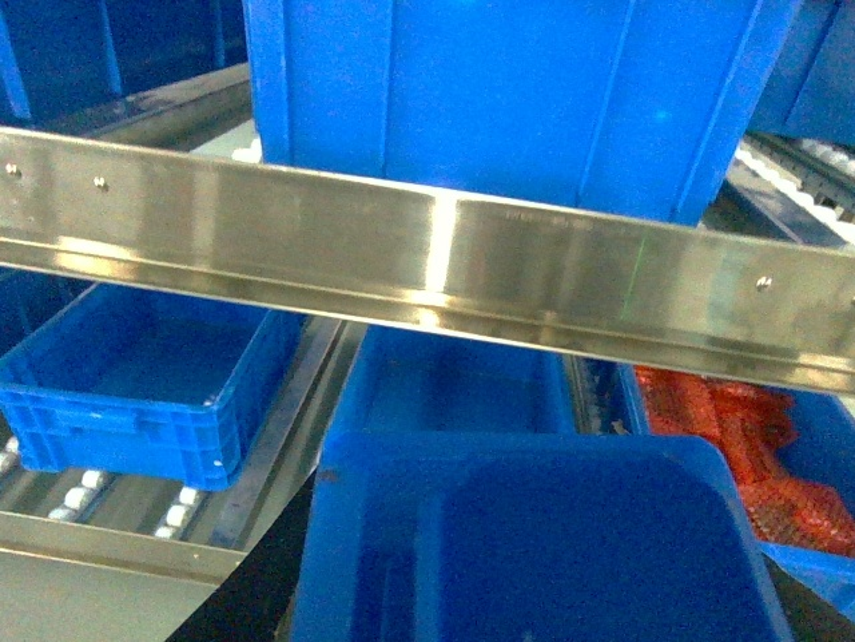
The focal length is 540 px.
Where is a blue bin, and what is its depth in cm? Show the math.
Pixel: (607, 106)
Opposite edges: (255, 112), (751, 112)
Size in the image = 751 − 255 = 496 px
Physical size ≈ 31.3 cm
Depth = focal length × physical size / size in the image = 540 × 31.3 / 496 = 34.1 cm
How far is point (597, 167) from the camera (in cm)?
35.1
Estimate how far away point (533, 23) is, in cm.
30.6
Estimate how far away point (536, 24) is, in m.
0.306
